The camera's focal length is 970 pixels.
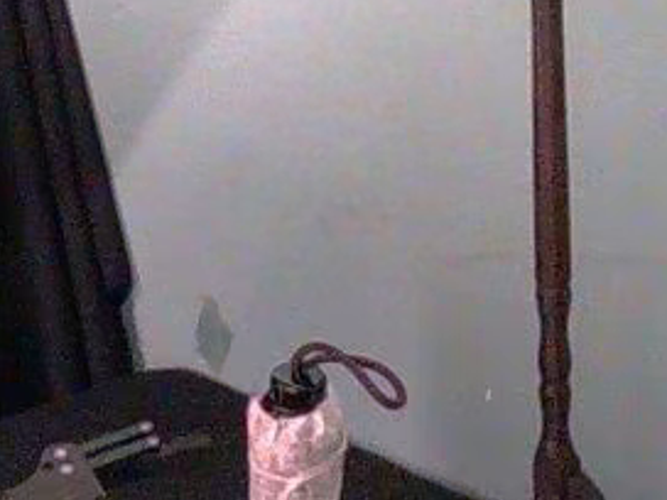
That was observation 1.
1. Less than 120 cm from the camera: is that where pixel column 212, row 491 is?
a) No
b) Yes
b) Yes
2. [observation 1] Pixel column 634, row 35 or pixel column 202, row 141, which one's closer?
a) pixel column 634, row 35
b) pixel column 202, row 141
a) pixel column 634, row 35
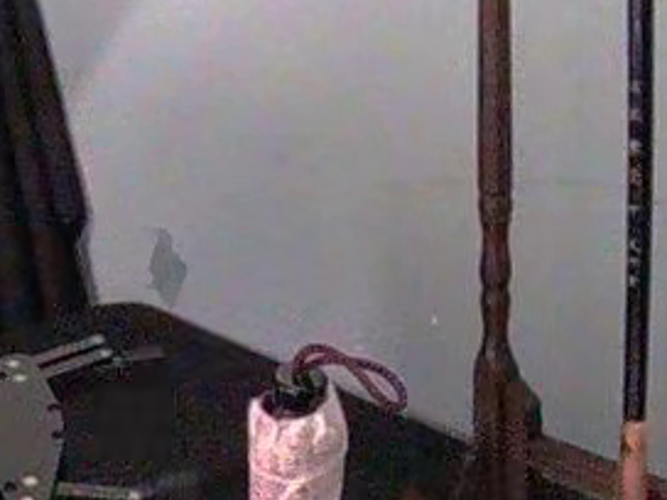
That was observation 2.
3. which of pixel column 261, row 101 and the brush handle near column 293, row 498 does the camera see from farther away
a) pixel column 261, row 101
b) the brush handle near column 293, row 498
a) pixel column 261, row 101
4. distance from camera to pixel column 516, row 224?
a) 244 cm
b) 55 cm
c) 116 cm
b) 55 cm
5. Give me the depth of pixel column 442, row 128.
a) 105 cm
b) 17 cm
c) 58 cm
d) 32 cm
c) 58 cm
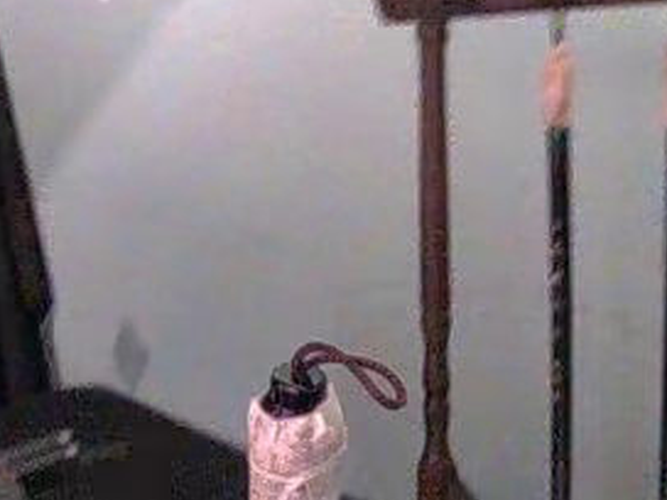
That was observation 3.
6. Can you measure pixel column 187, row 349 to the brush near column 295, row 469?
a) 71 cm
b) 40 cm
a) 71 cm
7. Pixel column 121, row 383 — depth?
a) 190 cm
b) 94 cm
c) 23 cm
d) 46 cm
b) 94 cm
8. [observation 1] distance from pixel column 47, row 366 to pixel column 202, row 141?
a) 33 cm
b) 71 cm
a) 33 cm
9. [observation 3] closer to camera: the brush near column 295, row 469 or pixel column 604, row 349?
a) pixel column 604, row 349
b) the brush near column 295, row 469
b) the brush near column 295, row 469
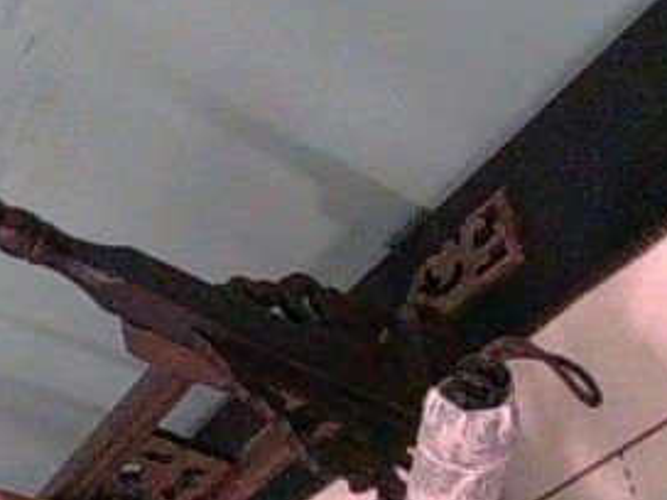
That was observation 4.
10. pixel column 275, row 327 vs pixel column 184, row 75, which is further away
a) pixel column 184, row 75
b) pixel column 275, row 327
a) pixel column 184, row 75
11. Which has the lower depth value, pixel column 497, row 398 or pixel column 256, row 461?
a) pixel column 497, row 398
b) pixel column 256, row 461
a) pixel column 497, row 398
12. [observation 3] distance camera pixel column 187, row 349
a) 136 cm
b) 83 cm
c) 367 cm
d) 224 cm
b) 83 cm
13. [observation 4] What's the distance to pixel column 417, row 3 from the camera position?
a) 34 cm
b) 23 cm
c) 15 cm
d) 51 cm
a) 34 cm
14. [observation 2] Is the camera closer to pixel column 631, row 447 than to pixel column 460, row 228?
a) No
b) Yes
b) Yes
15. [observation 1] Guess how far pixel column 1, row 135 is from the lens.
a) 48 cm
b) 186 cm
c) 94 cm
c) 94 cm
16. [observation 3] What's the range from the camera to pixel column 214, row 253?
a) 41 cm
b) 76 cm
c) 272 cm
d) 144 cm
b) 76 cm
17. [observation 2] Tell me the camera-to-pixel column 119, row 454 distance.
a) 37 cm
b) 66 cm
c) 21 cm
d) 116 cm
b) 66 cm
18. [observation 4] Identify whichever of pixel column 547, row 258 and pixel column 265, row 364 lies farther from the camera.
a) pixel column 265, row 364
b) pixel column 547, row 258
b) pixel column 547, row 258
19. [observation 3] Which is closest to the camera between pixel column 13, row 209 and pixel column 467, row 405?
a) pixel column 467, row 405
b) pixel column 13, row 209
a) pixel column 467, row 405
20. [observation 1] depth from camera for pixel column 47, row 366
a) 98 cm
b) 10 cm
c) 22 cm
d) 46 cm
a) 98 cm
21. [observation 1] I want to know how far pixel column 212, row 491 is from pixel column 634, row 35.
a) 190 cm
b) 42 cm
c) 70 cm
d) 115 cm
b) 42 cm
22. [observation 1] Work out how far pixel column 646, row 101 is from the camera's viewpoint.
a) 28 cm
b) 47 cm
b) 47 cm
